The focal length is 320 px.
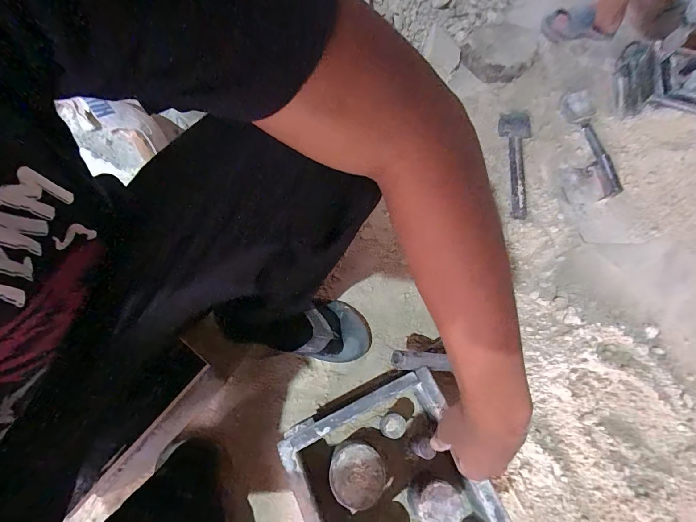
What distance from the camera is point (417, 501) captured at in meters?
0.425

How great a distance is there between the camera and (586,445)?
1.821 ft

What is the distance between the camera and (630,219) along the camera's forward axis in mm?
750

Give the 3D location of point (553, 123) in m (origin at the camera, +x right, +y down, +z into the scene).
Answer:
(0.525, -0.353, 0.825)

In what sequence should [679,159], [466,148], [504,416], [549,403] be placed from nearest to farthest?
[466,148] < [504,416] < [549,403] < [679,159]

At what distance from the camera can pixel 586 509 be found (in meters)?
0.532

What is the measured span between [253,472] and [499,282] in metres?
0.514

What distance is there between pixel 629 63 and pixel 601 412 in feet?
2.938

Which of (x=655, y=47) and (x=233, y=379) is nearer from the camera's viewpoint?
(x=233, y=379)

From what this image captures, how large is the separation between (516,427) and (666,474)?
55.6cm

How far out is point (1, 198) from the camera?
0.169 meters

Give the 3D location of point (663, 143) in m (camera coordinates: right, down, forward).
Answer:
(0.758, -0.282, 0.774)

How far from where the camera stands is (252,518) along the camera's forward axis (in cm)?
50.5

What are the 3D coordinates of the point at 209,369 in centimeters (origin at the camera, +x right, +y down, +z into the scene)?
(-21.0, 16.3, 48.5)

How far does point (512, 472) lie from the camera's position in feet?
1.769

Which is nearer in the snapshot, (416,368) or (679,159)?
(416,368)

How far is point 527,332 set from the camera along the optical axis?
610 millimetres

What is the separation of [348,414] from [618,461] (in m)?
0.486

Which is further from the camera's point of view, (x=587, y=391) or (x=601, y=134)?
(x=601, y=134)

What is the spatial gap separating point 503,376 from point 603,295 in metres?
0.587

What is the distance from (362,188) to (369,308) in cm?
38.6

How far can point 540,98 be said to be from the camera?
846mm

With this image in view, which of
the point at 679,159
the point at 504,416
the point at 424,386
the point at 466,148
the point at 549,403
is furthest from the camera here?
the point at 679,159
